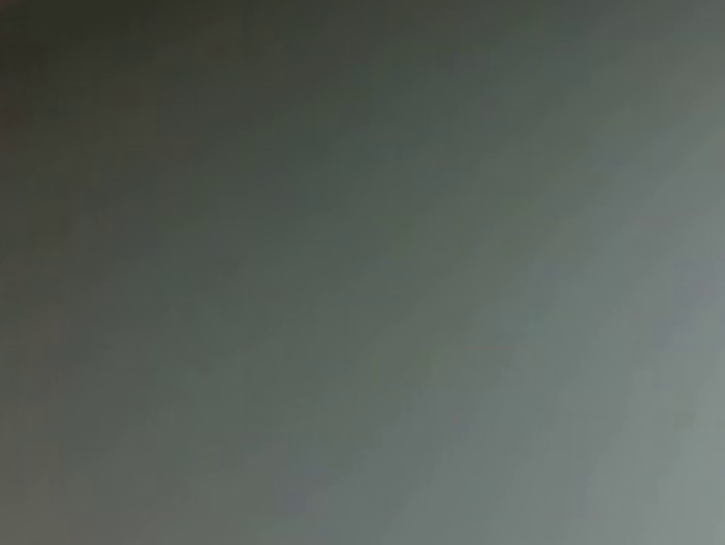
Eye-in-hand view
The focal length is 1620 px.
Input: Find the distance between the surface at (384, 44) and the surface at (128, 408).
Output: Roughly 31.7 centimetres.
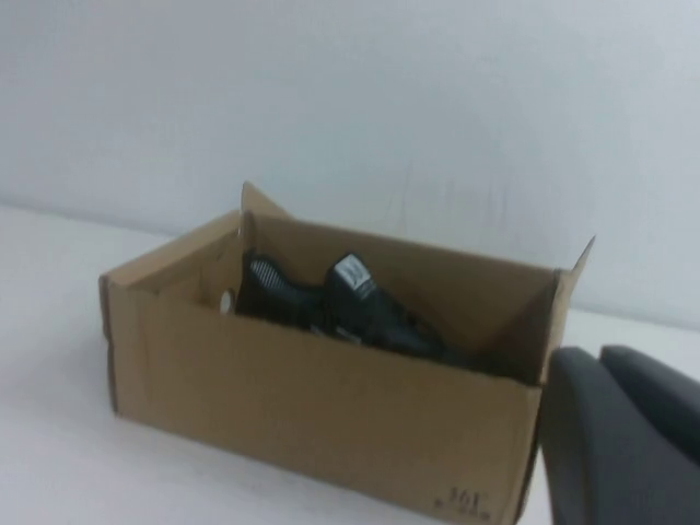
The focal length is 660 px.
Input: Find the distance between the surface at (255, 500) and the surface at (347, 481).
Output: Roughly 6.5 centimetres.
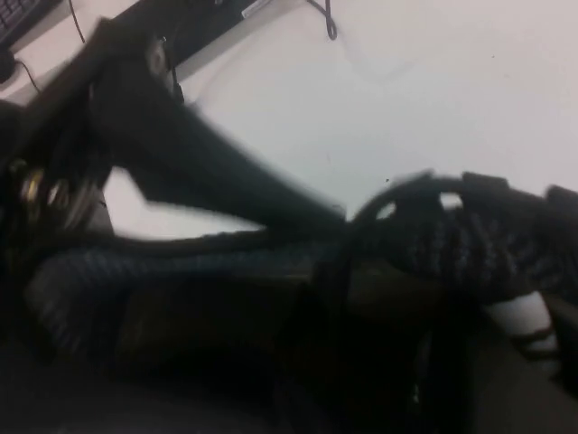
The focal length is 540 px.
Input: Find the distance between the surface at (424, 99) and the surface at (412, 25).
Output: Roughly 10.8 centimetres.
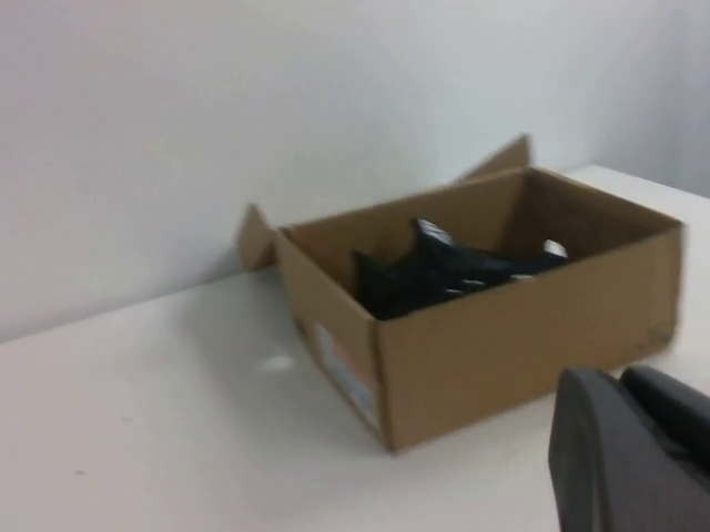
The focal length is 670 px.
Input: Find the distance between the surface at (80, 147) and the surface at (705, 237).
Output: Roughly 75.7 centimetres.
